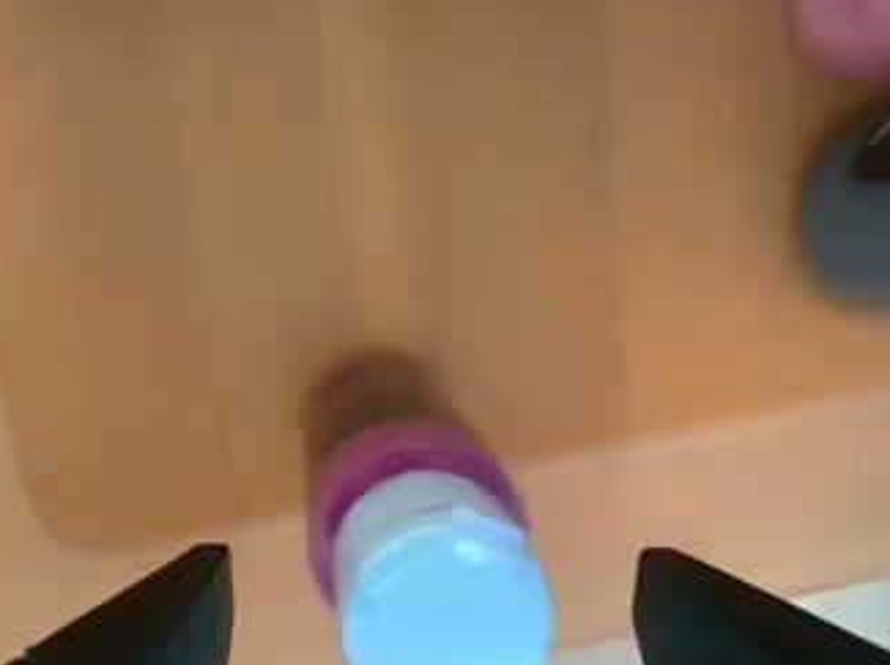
Please tell me the depth of the magenta paint bottle at column 428, row 576 as seen from the camera. 10.8 centimetres
how far left right up down to get on the magenta paint bottle at column 428, row 576 left by 0.2 centimetres, up by 0.2 centimetres
